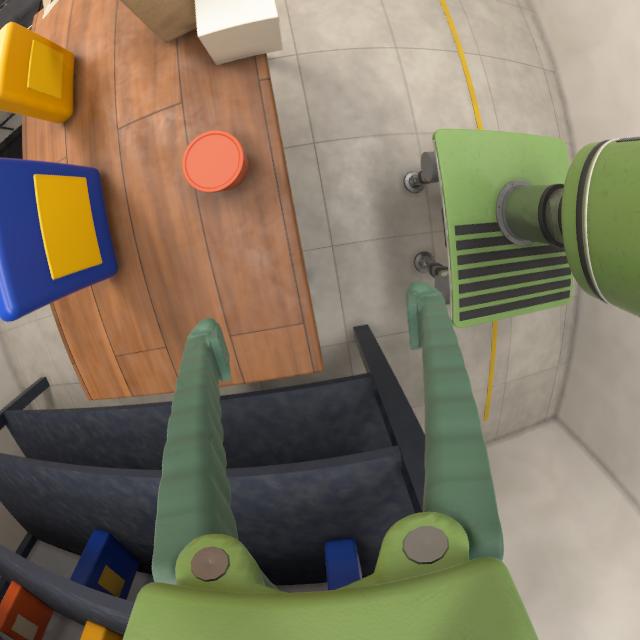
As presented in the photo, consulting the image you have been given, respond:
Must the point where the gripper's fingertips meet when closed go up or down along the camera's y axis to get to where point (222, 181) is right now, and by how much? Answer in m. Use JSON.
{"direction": "up", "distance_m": 0.199}

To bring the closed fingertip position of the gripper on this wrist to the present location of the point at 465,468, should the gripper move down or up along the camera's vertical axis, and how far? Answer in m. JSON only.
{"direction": "down", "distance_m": 0.036}

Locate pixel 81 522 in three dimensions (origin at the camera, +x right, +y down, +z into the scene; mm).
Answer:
(-942, 800, 754)

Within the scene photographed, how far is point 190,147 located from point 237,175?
0.09 metres

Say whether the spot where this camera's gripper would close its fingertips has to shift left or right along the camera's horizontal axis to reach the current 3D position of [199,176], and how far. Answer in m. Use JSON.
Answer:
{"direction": "left", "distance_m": 0.169}

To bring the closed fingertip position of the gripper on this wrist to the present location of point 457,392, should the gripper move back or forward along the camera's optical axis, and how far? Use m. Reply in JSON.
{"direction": "back", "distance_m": 0.134}

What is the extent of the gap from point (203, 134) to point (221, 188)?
0.09 m

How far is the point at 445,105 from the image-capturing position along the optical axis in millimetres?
1059

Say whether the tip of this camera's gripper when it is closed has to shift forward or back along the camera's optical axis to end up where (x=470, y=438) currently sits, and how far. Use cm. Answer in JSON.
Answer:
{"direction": "back", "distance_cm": 15.7}

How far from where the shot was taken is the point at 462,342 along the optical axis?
1442 mm

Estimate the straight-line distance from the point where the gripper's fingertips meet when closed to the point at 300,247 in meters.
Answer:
0.30

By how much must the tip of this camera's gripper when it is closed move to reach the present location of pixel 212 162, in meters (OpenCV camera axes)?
(-0.149, -0.228, 0.144)

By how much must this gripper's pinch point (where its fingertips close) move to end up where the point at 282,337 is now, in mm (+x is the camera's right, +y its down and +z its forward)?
(-64, 29, 320)

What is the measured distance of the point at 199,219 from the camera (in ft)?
1.57

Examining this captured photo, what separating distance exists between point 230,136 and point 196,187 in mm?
88

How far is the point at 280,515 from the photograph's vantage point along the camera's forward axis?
0.69 meters

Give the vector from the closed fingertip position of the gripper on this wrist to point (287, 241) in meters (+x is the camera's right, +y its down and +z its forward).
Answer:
(-0.050, -0.134, 0.264)

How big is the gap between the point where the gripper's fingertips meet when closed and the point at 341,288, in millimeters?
1108

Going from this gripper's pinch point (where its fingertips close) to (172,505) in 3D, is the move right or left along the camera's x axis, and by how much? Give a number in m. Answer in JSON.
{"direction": "left", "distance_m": 0.038}

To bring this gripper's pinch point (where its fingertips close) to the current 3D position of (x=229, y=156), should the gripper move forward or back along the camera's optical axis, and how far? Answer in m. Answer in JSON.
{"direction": "forward", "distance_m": 0.143}
